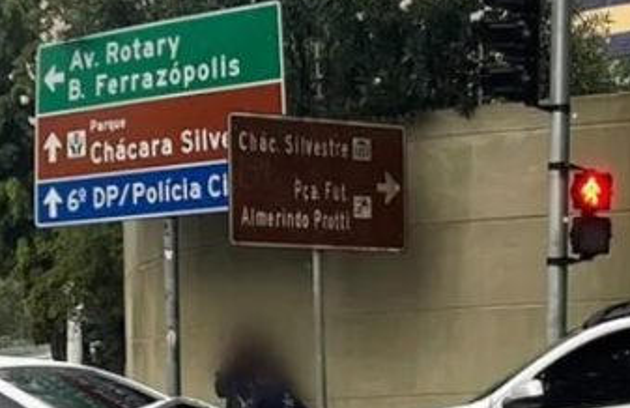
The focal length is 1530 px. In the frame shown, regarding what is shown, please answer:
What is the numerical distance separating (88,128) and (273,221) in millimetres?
2449

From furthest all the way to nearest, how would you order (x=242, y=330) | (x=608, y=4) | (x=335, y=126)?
(x=608, y=4) → (x=242, y=330) → (x=335, y=126)

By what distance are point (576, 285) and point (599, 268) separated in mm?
270

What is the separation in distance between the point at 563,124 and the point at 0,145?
2219 centimetres

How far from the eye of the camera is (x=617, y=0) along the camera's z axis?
1189 inches

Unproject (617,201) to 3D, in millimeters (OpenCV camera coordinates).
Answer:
(2940, -25, 14940)

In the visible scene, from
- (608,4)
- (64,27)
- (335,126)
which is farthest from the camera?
(608,4)

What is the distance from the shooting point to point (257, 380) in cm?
1358

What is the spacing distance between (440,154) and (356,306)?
1.76 metres

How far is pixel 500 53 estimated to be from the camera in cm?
1249

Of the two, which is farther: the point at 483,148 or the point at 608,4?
the point at 608,4

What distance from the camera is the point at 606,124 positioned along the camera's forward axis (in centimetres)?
1504

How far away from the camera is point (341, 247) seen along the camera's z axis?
13.2 m

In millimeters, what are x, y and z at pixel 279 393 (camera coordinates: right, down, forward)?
(-305, 1627, 13101)

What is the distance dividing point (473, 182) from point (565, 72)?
3097mm

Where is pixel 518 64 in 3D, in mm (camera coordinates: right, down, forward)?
(1638, -1117, 12426)

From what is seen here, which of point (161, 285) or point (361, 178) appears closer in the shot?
point (361, 178)

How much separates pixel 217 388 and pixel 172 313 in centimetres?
95

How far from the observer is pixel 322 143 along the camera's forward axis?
1313cm

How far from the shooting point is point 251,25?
43.1 feet

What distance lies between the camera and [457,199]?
1546 cm

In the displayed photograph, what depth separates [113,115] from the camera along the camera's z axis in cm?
1391

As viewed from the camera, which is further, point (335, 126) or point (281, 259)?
point (281, 259)
